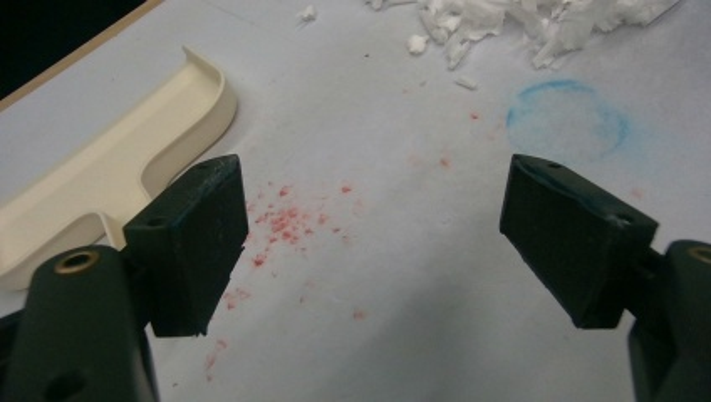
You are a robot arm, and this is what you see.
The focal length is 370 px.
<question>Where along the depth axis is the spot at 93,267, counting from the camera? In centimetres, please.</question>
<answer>6.7 cm or so.</answer>
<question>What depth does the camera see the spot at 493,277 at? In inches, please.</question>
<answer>Roughly 5.1 in from the viewpoint.</answer>
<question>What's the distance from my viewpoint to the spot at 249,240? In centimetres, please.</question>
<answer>It's about 16.9 cm away.</answer>
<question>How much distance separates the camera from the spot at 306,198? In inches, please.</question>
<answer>About 6.8 in from the camera.</answer>
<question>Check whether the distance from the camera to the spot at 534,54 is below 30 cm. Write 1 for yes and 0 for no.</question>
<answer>1</answer>
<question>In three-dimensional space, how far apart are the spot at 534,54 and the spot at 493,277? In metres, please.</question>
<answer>Best guess: 0.120 m.</answer>
